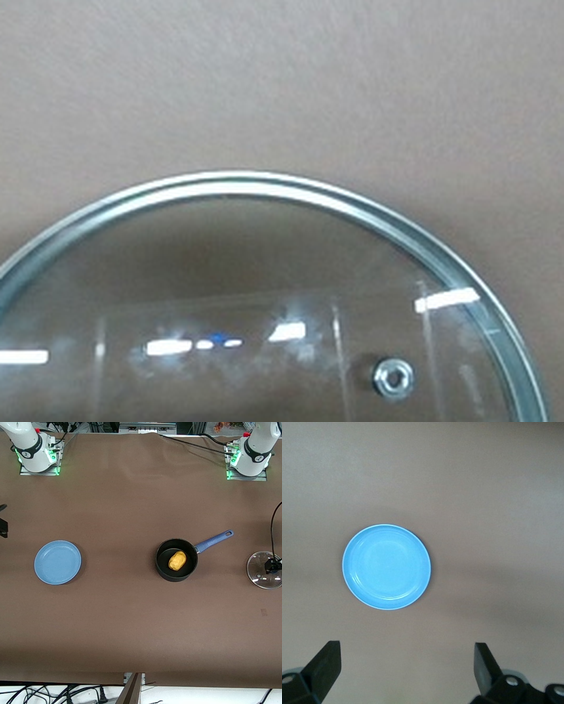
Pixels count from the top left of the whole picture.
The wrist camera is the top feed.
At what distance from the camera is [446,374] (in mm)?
226

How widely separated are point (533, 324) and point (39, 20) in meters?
0.16

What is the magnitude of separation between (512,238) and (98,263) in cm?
11.1

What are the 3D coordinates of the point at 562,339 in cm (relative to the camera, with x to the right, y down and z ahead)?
(7.5, 3.4, 22.8)

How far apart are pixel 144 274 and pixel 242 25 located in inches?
2.80

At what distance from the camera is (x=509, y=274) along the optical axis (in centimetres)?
22.5

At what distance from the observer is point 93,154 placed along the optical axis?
0.702 feet

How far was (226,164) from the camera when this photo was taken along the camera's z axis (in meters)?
0.22

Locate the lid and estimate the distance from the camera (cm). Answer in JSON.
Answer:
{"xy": [222, 294], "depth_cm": 22.0}

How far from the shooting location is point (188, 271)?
21.8cm

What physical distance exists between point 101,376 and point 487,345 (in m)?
0.10

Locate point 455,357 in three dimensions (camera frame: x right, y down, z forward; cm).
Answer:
(4.6, 3.9, 22.6)

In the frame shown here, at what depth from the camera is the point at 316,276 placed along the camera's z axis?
221 mm

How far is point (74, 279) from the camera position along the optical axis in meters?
0.22

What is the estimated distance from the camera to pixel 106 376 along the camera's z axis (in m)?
0.22
